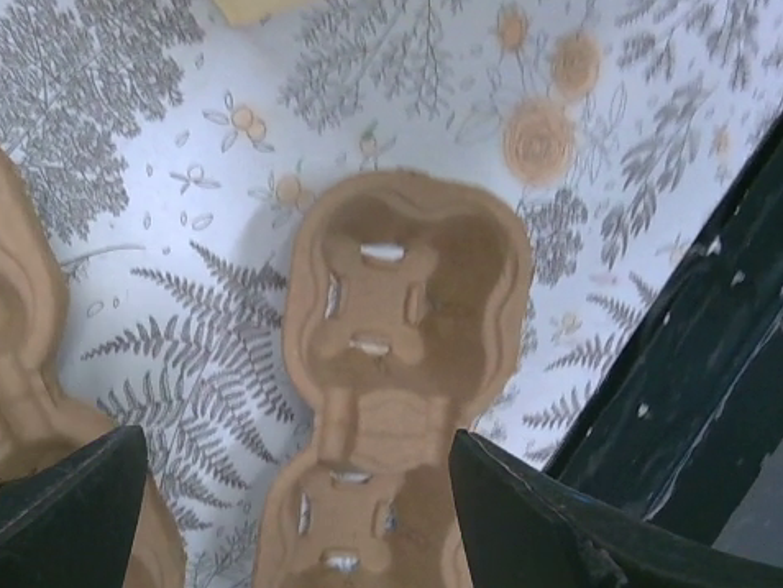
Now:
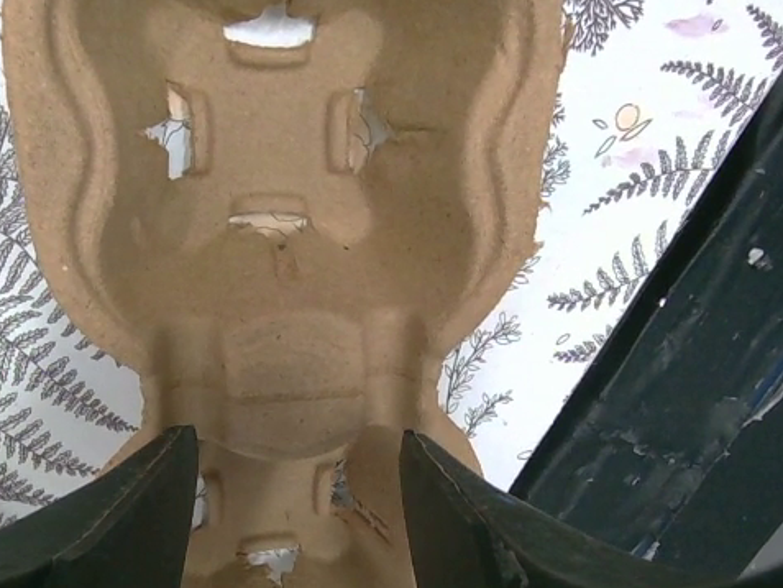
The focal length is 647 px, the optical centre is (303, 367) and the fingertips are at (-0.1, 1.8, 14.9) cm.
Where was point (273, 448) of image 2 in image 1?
[378, 461]
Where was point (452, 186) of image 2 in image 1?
[475, 335]
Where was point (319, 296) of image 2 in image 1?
[404, 384]
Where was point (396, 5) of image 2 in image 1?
[448, 248]
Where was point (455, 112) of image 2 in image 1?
[478, 300]
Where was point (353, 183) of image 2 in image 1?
[416, 331]
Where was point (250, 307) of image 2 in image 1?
[371, 385]
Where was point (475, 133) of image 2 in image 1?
[488, 311]
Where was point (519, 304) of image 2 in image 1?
[506, 418]
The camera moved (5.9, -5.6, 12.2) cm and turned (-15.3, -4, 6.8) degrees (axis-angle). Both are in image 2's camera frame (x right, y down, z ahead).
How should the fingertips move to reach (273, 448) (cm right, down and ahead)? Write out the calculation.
Match in image 1: (378, 461)
Lens distortion: small
Corrected for the turn = (378, 461) rotated by (15.3, 4, -6.8) degrees = (425, 275)
Disparity in y = 275 - 448 = -173 px
Pixels from centre = 275 - 367 = -92 px
Depth = (focal length * move down - pixels from centre * move ahead) / disparity = (647 * (-5.6) - (-92) * 12.2) / (-173) = (-3623.2 - (-1122.4)) / (-173) = -2500.8 / (-173) = 14.5 cm
Right of the camera = (x - centre x) * depth / focal length = (273 - 303) * 14.5 / 647 = -0.7 cm
Down from the camera = (y - centre y) * depth / focal length = (448 - 367) * 14.5 / 647 = 1.8 cm
From the fingertips = (right, down, depth) - fingertips = (-0.7, 1.8, 14.5) - (-0.1, 1.8, 14.9) = (-0.6, 0.0, -0.4) cm
Between the fingers? yes
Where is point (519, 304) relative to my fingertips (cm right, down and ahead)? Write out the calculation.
Match in image 1: (506, 418)
Lens distortion: small
Corrected for the turn = (506, 418) rotated by (15.3, 4, -6.8) degrees = (556, 214)
Disparity in y = 214 - 304 = -90 px
Pixels from centre = 214 - 367 = -153 px
Depth = (focal length * move down - pixels from centre * move ahead) / disparity = (647 * (-5.6) - (-153) * 12.2) / (-90) = (-3623.2 - (-1866.6)) / (-90) = -1756.6 / (-90) = 19.5 cm
Right of the camera = (x - centre x) * depth / focal length = (519 - 303) * 19.5 / 647 = 6.5 cm
Down from the camera = (y - centre y) * depth / focal length = (304 - 367) * 19.5 / 647 = -1.9 cm
From the fingertips = (right, down, depth) - fingertips = (6.5, -1.9, 19.5) - (-0.1, 1.8, 14.9) = (6.6, -3.7, 4.6) cm
Between the fingers? no
